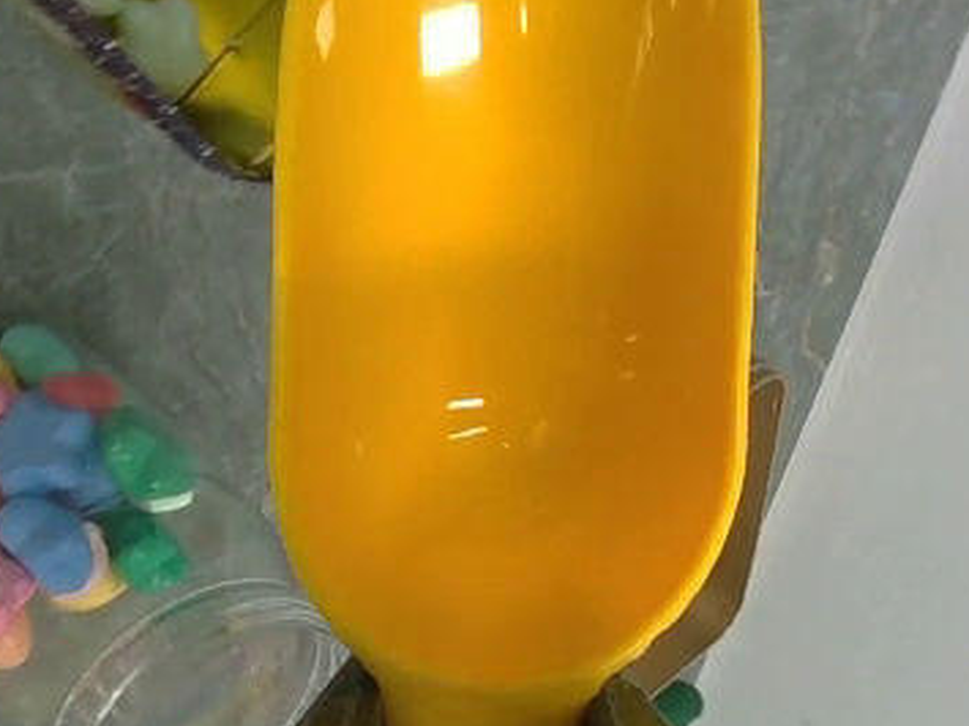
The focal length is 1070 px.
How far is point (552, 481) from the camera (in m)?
0.112
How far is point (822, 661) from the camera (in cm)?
70.6
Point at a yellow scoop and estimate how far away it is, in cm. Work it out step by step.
Pixel: (519, 137)
Edges: (279, 508), (730, 515)
Size in the image = √((730 − 279)² + (515 − 508)²) = 451 px
Real size ≈ 4.8 cm
Depth = focal length × real size / size in the image = 1070 × 4.8 / 451 = 11.4 cm
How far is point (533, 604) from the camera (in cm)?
11.5
